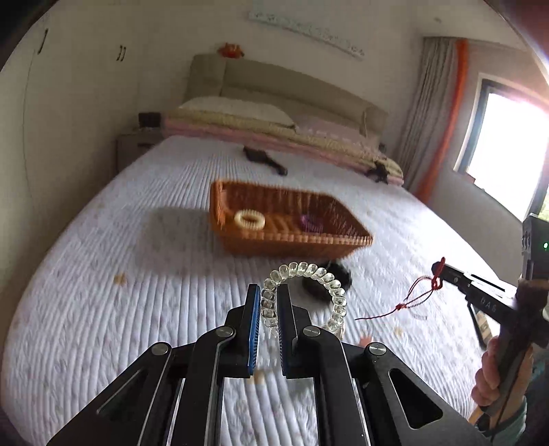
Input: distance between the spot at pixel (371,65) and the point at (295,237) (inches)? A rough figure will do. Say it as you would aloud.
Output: Ninety inches
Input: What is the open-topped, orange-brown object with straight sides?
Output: A box or tray
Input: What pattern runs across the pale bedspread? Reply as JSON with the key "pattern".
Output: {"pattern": "rows of small dashes"}
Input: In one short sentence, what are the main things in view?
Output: A bed with pillows, an open box holding a few items, a beaded loop, some small dark items, a curtain, a window, a hand and a black gripper are in view.
